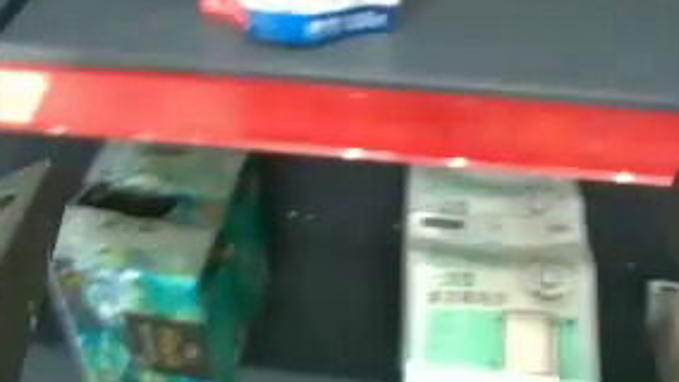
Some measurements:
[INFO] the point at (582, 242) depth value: 74.7 cm
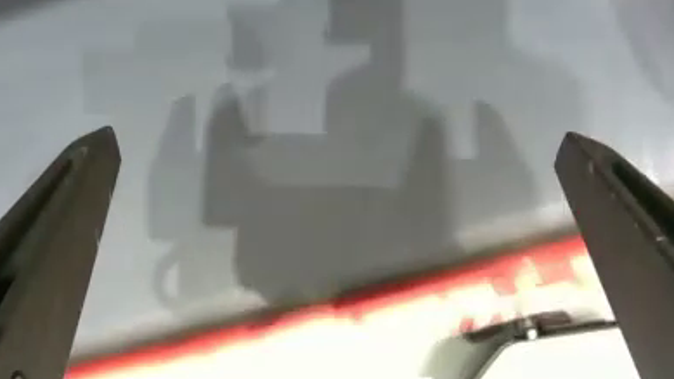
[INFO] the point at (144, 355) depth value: 20.1 cm
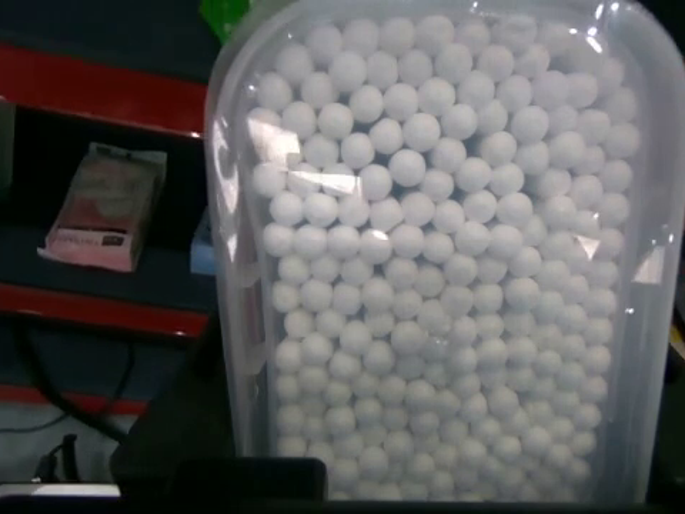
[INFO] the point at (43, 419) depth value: 109.5 cm
